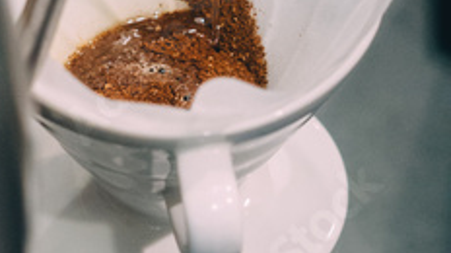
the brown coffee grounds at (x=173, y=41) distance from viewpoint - 20.7 inches
